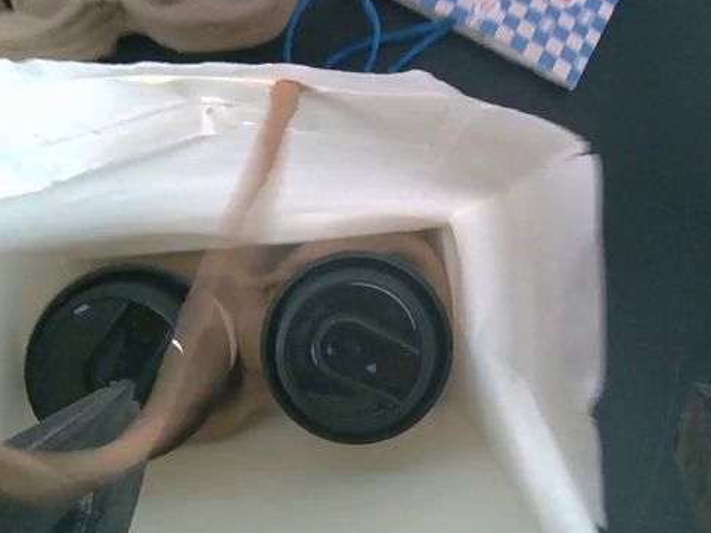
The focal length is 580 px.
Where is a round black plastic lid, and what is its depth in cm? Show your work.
Position in the image: (359, 331)
Opposite edges: (356, 253), (356, 443)
Apparent size = 443 − 253 = 190 px
Real size ≈ 8.4 cm
Distance from the camera = focal length × real size ÷ apparent size = 580 × 8.4 ÷ 190 = 25.6 cm
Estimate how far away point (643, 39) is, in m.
0.424
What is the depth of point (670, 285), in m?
0.397
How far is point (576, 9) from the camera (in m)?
0.414
